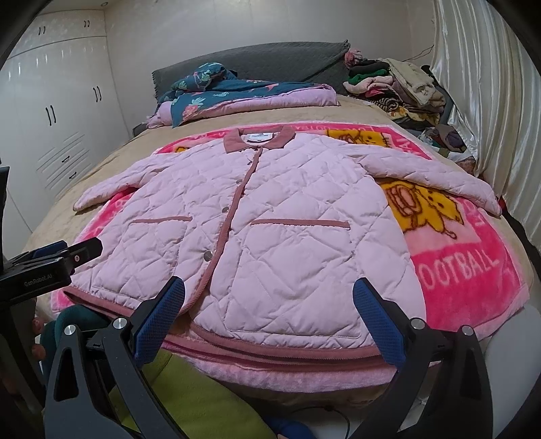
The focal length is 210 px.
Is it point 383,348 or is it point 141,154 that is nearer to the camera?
point 383,348

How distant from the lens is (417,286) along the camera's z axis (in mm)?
200

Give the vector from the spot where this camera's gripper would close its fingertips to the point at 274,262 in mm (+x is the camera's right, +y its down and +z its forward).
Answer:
(5, 14, 120)

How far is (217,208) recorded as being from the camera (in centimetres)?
35.8

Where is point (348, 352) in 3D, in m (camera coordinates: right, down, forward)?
(0.083, 0.138, 0.175)

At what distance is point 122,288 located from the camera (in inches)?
9.06

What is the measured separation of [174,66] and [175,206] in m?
2.39

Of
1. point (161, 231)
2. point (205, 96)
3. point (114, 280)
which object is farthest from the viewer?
point (205, 96)

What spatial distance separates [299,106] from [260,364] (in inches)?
56.49

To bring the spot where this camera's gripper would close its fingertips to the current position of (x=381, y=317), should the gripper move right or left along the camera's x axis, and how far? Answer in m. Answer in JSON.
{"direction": "right", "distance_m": 0.047}

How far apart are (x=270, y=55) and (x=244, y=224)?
2.16 m

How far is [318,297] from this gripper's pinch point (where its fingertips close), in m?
0.10

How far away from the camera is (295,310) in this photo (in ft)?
0.66

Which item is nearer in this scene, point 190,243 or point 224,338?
point 224,338

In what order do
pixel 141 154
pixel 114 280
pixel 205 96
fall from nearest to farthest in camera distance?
pixel 114 280
pixel 141 154
pixel 205 96

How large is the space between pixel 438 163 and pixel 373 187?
317 millimetres

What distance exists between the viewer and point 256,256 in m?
0.26

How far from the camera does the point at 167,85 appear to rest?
1.76 m

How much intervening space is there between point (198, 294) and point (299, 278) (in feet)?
0.39

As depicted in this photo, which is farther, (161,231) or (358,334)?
(161,231)

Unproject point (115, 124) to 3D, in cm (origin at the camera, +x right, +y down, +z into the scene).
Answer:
(-213.4, -135.1, 204.1)

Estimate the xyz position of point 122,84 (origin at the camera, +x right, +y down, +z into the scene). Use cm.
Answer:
(-203.8, -190.1, 184.2)

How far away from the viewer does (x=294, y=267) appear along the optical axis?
0.24 metres

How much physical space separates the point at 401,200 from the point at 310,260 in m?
0.26

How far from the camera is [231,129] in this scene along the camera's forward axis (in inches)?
34.37

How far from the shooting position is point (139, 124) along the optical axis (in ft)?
7.45

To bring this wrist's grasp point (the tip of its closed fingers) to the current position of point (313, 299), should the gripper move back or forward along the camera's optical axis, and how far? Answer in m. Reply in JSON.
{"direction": "forward", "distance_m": 0.078}
